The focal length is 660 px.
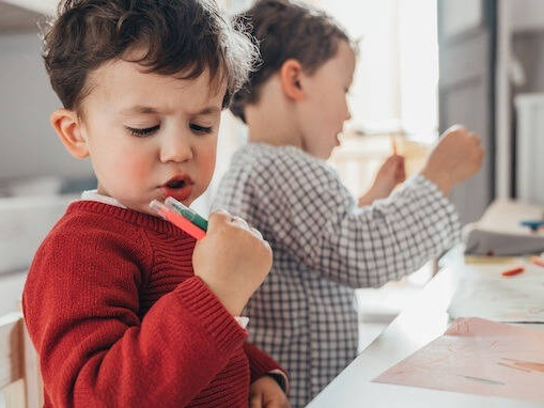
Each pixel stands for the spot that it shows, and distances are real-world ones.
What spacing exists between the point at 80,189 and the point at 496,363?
1.39m

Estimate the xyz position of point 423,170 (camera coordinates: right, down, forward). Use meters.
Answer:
(0.22, -0.05, 0.95)

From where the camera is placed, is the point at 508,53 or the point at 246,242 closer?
the point at 246,242

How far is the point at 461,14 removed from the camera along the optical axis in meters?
2.36

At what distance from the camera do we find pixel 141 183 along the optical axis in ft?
1.87

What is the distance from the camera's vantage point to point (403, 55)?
4.11 metres

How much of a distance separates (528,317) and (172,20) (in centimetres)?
45

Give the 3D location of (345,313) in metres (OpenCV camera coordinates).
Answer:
(0.10, 0.15, 0.93)

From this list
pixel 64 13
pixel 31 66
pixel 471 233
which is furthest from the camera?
pixel 31 66

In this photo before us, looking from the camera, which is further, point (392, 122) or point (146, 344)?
point (392, 122)

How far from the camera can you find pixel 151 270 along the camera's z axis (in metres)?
0.56

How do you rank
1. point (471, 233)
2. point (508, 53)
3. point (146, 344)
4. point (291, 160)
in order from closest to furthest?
point (146, 344) < point (291, 160) < point (471, 233) < point (508, 53)

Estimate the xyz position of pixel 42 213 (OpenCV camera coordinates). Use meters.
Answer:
(-0.50, 0.02, 1.46)

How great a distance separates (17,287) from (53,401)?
37.1 inches

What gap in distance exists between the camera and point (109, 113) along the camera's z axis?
55 cm

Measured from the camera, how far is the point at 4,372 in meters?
0.59

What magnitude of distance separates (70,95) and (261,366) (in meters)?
0.35

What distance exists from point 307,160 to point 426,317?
12.3 inches

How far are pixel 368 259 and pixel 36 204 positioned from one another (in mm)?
867

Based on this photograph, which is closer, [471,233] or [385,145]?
[471,233]

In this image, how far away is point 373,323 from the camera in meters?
2.85

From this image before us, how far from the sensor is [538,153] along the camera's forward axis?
225cm

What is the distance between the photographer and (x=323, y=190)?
88cm
